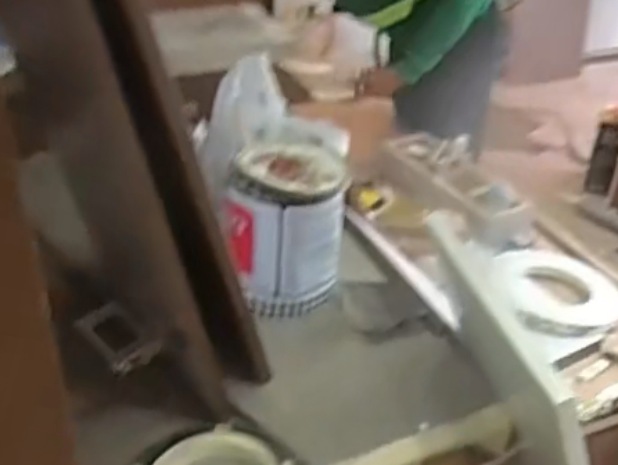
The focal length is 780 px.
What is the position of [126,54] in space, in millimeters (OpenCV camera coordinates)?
(-156, -152, 698)

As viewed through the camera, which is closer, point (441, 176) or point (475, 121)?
point (441, 176)

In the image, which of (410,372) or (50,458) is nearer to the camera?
(50,458)

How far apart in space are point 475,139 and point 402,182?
0.26m

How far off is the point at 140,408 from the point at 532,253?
0.94m

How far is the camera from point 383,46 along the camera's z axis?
2252 millimetres

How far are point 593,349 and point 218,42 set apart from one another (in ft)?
3.07

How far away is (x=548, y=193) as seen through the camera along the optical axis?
7.889ft

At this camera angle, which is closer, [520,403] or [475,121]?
[520,403]

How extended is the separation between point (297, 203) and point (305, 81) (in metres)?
1.55

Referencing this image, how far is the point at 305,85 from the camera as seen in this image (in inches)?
99.51

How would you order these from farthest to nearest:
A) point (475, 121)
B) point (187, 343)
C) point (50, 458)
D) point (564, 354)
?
point (475, 121) → point (564, 354) → point (187, 343) → point (50, 458)

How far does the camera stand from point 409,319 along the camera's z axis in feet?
3.74

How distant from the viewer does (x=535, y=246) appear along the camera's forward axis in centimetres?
168.9

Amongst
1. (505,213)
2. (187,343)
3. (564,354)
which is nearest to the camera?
(187,343)

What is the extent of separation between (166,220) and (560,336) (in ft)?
3.07

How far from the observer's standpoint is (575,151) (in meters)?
2.74

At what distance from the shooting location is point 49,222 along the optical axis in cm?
125.4

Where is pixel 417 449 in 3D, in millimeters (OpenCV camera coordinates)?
(131, 262, 936)

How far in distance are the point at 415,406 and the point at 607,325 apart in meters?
0.66

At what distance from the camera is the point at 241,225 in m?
1.07

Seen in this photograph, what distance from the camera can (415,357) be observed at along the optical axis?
106.1 centimetres

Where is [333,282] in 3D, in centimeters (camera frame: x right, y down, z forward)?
(3.6, 7.4, 116.4)
